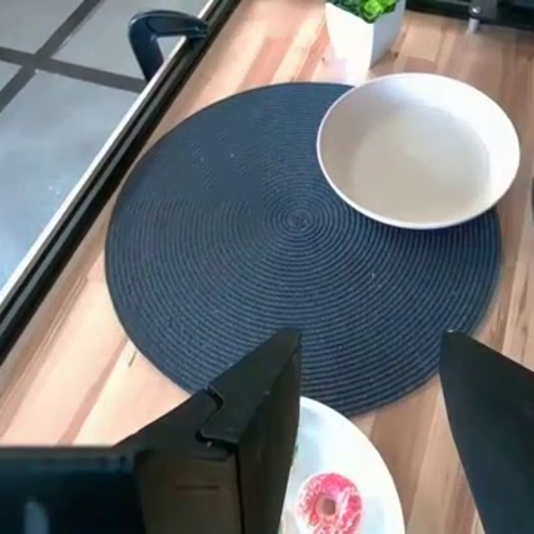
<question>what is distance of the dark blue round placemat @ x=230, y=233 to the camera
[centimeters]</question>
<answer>47.1 centimetres</answer>
